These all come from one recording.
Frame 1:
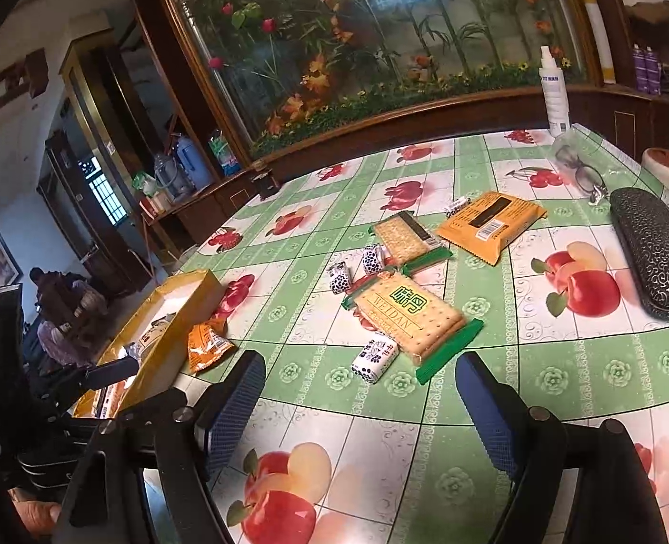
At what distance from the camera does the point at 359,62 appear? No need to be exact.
Approximately 105 cm
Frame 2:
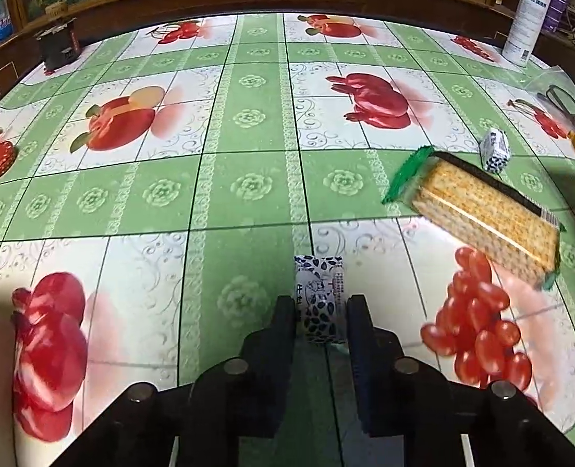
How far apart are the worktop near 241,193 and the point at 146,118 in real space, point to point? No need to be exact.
Approximately 12 cm
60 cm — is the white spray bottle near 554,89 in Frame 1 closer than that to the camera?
Yes
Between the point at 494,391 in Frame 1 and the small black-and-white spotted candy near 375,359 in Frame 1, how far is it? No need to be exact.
Approximately 13 cm
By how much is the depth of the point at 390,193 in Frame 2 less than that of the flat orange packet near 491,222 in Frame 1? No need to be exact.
8 cm
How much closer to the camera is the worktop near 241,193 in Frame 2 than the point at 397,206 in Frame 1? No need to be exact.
22 cm
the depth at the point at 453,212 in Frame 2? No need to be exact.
Approximately 15 cm
